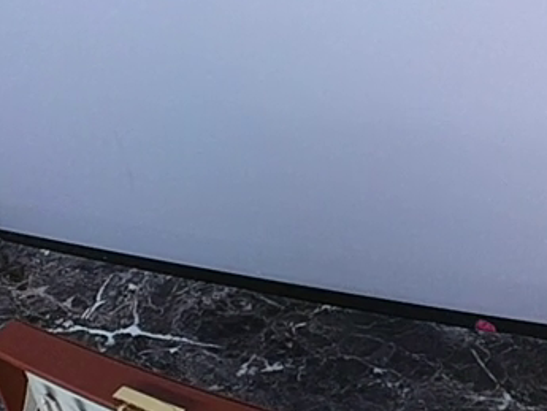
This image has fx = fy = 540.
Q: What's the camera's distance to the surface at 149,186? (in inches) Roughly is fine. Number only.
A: 23
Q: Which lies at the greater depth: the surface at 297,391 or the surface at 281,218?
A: surface at 281,218
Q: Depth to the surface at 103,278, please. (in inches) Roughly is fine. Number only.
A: 25
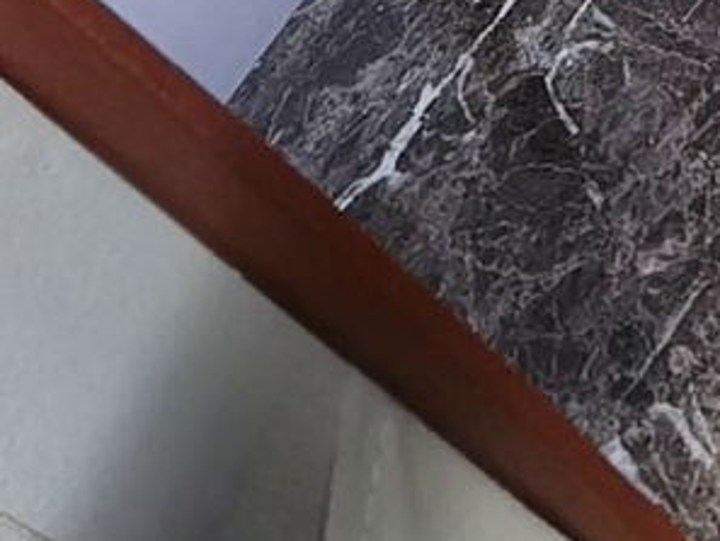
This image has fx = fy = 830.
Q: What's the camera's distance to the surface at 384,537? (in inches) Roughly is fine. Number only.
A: 4
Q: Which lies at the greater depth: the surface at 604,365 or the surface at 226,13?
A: surface at 226,13
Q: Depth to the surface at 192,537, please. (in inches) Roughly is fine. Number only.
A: 4
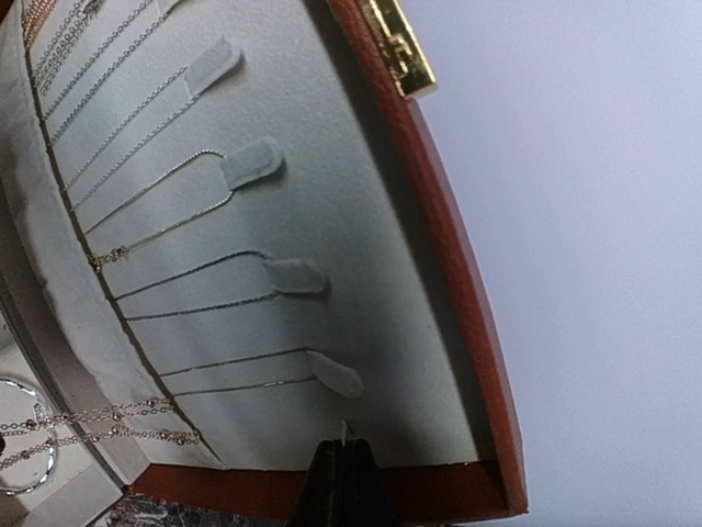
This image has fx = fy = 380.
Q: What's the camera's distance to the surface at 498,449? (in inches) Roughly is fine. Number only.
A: 3
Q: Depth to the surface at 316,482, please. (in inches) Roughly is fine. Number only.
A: 3
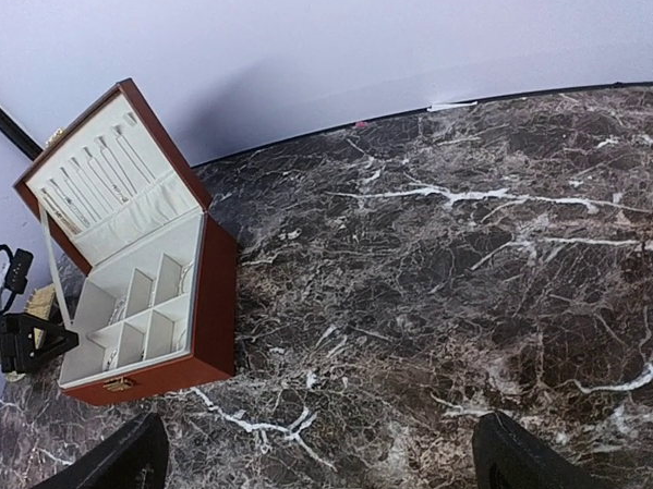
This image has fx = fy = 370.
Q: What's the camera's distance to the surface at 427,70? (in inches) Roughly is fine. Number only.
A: 16
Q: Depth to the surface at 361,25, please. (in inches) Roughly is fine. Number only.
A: 15
